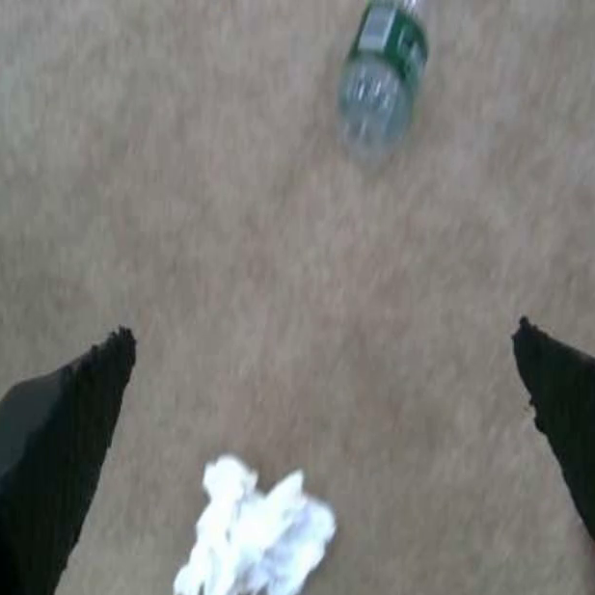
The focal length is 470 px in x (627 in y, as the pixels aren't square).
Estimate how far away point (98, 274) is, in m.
0.355
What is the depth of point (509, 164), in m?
0.393
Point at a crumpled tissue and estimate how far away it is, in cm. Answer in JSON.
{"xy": [256, 545], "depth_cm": 28.9}
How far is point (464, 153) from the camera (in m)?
0.395
